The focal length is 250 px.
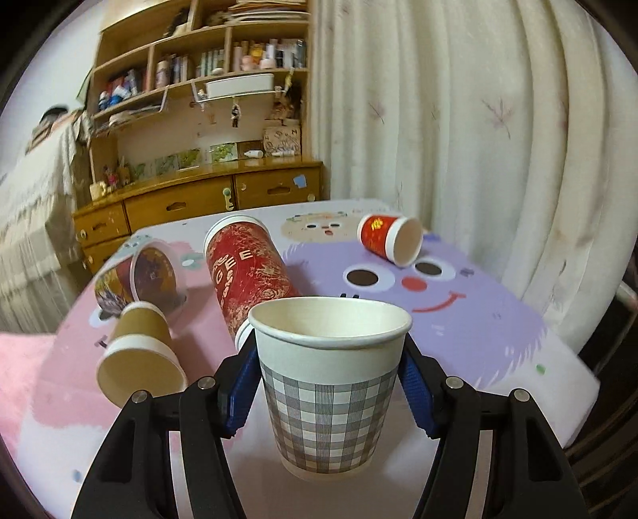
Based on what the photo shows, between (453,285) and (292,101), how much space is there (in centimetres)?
144.4

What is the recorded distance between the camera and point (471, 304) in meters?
0.28

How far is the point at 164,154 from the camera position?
1.21 metres

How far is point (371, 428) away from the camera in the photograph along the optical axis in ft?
0.29

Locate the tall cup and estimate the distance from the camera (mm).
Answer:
[247,276], 194 mm

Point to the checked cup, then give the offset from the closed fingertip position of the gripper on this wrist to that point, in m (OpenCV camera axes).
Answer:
[324, 393], offset (-0.002, 0.005, -0.052)

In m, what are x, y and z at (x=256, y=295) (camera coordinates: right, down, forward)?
(-0.053, 0.016, 0.177)

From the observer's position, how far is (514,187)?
0.28 metres

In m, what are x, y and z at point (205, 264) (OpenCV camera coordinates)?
(-0.198, -0.015, 0.364)

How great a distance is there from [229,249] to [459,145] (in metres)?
0.40

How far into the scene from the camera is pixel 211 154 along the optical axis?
4.345 feet

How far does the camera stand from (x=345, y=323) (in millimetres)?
124

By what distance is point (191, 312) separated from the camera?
265 millimetres

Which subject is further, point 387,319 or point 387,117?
point 387,117

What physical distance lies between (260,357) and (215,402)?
27 mm

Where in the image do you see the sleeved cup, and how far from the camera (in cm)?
[137, 355], 12.9 cm

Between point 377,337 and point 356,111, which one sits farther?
point 356,111

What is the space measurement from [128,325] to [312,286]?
224 millimetres

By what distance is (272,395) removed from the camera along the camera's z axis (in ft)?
0.29

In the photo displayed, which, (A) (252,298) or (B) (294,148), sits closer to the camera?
(A) (252,298)

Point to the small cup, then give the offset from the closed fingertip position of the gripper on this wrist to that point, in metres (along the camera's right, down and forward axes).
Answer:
(388, 238), offset (0.083, -0.085, 0.203)
